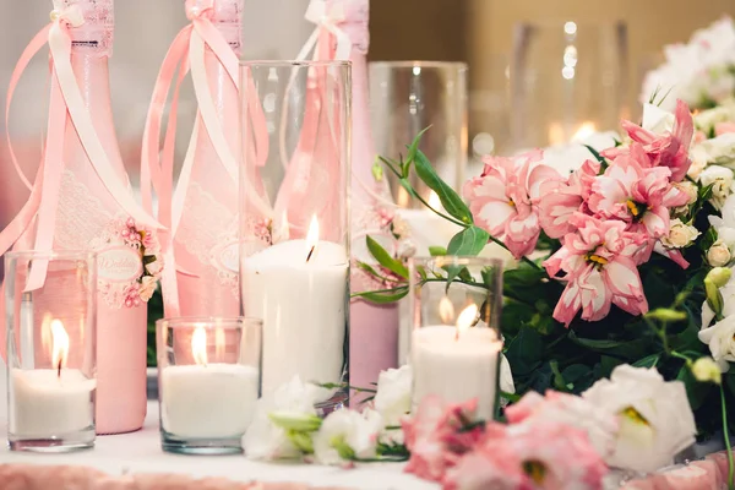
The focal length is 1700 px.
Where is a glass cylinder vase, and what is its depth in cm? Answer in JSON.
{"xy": [297, 218], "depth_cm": 130.6}
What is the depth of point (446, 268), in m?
1.174
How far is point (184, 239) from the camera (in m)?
1.381
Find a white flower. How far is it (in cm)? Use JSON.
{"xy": [644, 417], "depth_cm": 115.3}
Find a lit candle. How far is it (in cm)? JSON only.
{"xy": [298, 308], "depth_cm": 128.0}
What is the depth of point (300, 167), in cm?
132.7
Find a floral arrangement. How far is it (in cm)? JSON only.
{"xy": [128, 263], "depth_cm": 132.6}
